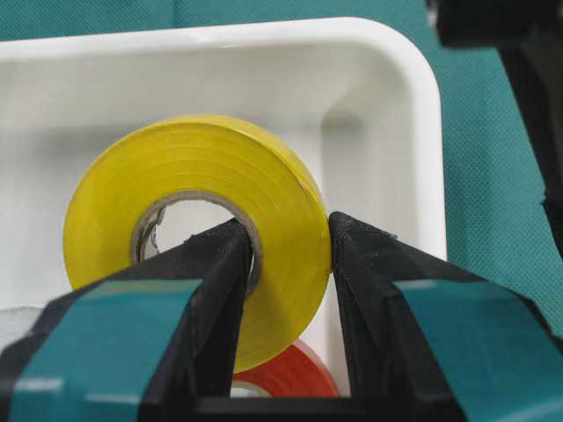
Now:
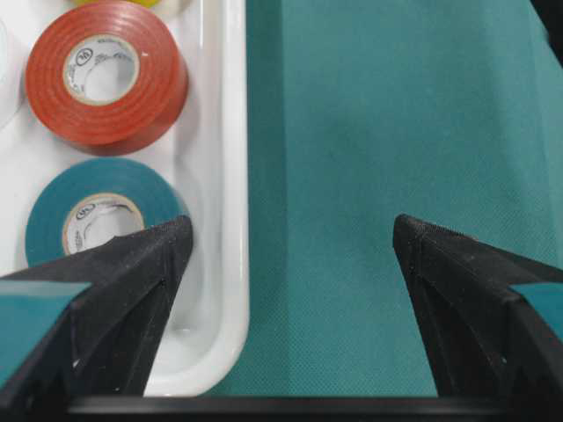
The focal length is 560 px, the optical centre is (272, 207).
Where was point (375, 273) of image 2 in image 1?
out of view
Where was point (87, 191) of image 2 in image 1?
out of view
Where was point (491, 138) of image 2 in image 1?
out of view
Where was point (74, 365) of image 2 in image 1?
on the gripper
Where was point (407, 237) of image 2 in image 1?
on the gripper
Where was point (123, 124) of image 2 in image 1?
out of view
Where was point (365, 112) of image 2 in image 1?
out of view
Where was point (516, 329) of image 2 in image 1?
on the gripper
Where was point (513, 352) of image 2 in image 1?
on the gripper
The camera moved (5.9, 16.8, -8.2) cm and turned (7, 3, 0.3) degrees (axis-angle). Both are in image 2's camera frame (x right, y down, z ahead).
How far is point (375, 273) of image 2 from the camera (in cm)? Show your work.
Same point in image 1: out of view, so can't triangulate
Depth by eye ≈ 25.0 cm
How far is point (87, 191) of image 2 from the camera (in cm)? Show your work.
Same point in image 1: out of view, so can't triangulate
Depth by eye ≈ 25.1 cm
